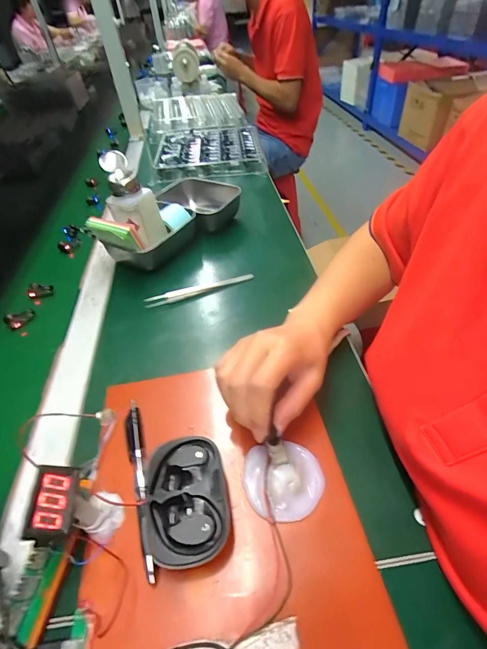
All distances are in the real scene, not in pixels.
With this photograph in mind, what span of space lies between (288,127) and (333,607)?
1.541 m

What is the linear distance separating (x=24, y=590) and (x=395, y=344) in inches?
12.74

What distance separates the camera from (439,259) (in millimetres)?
256

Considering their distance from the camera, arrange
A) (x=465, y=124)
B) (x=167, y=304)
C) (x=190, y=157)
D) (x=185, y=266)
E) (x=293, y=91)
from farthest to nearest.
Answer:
(x=293, y=91)
(x=190, y=157)
(x=185, y=266)
(x=167, y=304)
(x=465, y=124)

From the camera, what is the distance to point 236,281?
1.583 feet

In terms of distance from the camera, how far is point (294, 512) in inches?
10.17

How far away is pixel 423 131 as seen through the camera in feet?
6.631

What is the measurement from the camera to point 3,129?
116.0cm

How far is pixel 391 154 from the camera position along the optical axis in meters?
2.441

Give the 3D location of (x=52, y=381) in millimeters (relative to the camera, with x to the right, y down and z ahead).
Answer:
(-218, 65, 392)

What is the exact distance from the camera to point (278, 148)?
4.603ft

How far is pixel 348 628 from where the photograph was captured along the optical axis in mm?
215

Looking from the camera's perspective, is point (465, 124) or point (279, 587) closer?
point (279, 587)

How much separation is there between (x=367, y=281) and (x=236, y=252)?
0.239 meters

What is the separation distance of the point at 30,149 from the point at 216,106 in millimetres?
528

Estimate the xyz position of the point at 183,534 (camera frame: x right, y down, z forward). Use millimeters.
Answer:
(-40, 142, 231)

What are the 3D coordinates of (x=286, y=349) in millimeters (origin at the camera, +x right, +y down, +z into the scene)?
(34, 20, 273)

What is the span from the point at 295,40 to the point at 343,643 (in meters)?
1.594

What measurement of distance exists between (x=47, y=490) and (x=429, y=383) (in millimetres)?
276

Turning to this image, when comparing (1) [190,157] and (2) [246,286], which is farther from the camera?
(1) [190,157]

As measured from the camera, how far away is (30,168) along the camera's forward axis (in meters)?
0.861

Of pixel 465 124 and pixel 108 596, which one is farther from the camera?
pixel 465 124

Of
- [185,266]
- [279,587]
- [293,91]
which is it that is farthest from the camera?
[293,91]
